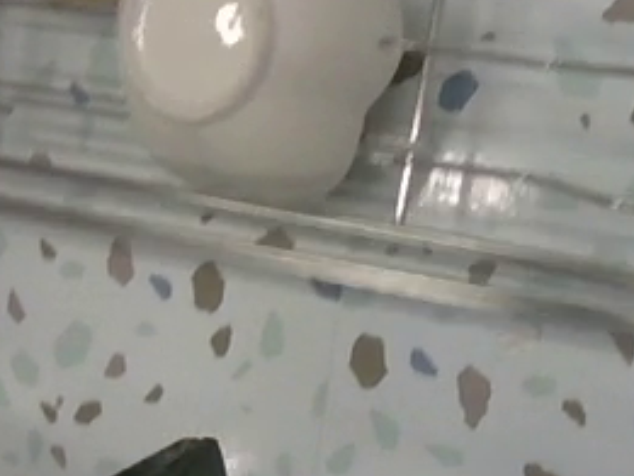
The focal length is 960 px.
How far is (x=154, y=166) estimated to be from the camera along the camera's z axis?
0.39m

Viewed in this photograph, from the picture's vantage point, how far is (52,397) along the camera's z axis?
403 mm

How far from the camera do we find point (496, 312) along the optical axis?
0.32m

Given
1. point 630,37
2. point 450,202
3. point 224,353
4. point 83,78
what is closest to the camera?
point 630,37

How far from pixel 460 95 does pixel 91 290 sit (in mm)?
167

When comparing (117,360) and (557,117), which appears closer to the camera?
(557,117)

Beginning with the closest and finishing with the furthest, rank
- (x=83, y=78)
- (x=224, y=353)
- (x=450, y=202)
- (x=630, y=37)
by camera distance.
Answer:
1. (x=630, y=37)
2. (x=450, y=202)
3. (x=224, y=353)
4. (x=83, y=78)

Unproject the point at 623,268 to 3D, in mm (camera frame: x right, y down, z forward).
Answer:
(99, 9, 301)

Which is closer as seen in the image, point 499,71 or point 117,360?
point 499,71

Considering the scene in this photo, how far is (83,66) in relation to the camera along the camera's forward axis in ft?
1.33

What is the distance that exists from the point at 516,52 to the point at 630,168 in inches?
2.21

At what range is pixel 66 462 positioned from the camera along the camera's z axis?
15.65 inches

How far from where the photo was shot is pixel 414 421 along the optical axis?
331 millimetres

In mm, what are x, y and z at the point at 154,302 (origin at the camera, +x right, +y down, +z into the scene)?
(-61, 26, 384)

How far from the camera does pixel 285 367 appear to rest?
0.36 meters

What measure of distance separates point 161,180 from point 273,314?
0.230ft

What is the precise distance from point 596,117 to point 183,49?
0.13 metres

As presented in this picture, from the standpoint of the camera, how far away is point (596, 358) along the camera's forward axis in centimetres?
30.3

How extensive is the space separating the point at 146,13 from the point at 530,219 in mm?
135

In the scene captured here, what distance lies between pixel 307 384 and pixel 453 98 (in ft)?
0.38

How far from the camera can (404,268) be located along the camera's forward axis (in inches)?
13.25

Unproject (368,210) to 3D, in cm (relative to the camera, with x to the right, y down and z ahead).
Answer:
(1.9, -1.0, 34.5)
